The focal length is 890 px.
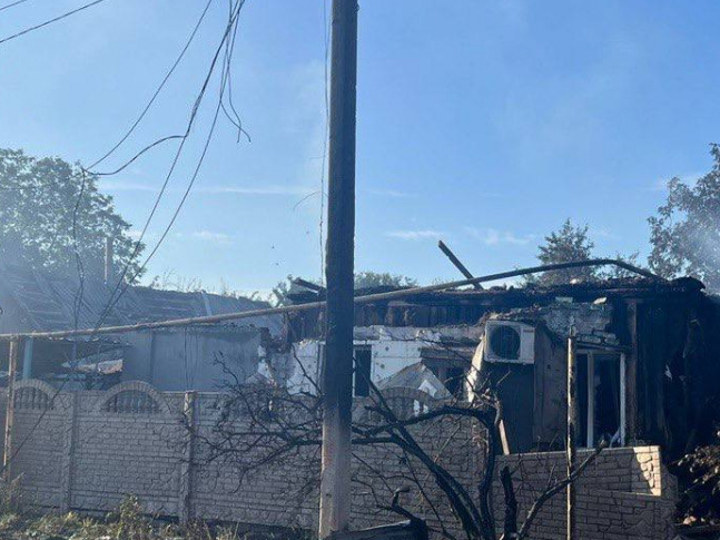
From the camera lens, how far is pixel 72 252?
155 ft

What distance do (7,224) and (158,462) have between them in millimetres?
38945

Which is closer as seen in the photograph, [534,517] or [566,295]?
[534,517]

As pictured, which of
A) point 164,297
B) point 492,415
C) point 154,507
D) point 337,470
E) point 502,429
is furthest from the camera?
point 164,297

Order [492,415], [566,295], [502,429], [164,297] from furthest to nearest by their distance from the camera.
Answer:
[164,297]
[566,295]
[502,429]
[492,415]

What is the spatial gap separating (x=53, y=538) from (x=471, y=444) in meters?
5.51

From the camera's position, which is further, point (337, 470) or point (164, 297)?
point (164, 297)

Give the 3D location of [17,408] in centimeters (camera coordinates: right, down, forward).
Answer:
(-566, 229, 1496)

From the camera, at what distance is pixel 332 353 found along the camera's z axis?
24.6 ft

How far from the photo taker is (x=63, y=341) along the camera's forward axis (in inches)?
752

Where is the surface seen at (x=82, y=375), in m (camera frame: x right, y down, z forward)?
(-6.17, 2.37, 20.16)

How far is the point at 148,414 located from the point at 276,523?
2.86 metres

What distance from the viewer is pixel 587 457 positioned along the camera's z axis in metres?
9.50

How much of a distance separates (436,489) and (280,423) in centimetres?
232

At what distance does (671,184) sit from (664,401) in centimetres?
2158

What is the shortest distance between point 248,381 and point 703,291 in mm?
8260

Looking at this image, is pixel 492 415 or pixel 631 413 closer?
pixel 492 415

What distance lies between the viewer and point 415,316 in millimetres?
16727

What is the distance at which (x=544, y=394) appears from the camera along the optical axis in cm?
1432

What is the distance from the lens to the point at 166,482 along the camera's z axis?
1280 cm

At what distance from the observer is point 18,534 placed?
11.7 meters

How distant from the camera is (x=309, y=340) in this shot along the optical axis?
1757 cm

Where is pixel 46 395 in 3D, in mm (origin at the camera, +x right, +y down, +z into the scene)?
(-5044, 2035, 14556)
